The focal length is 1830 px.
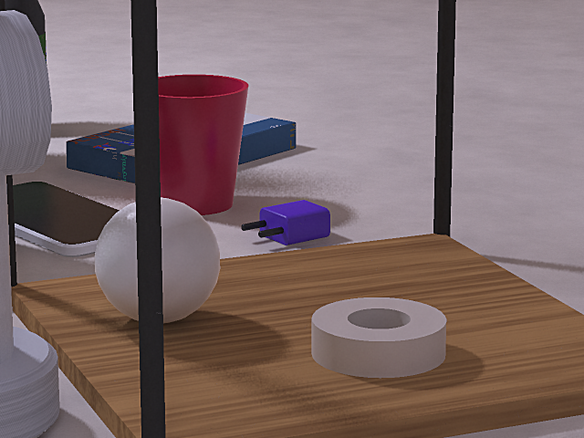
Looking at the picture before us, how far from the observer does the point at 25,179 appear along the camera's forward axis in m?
1.317

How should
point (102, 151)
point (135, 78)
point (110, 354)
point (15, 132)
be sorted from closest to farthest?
point (135, 78), point (15, 132), point (110, 354), point (102, 151)

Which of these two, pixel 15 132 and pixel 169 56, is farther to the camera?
pixel 169 56

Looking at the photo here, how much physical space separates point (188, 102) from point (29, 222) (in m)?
0.128

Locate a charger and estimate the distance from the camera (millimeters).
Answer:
(292,223), 1154 millimeters

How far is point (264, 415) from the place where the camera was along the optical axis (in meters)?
0.853

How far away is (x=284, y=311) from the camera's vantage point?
0.996 meters

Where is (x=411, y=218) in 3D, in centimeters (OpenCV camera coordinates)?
(7.9, 0.0, 121.9)

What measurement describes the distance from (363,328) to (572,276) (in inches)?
9.01

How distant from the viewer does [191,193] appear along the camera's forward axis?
121.9 centimetres

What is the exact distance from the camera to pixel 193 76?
1.262 meters

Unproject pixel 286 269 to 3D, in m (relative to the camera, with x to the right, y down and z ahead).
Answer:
(-0.003, 0.030, 1.069)

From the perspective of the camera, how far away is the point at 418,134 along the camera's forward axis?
1450mm

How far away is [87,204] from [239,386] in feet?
1.186

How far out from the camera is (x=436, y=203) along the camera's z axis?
1.133m

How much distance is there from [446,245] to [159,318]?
14.41 inches

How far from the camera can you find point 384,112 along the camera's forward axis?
5.005 feet
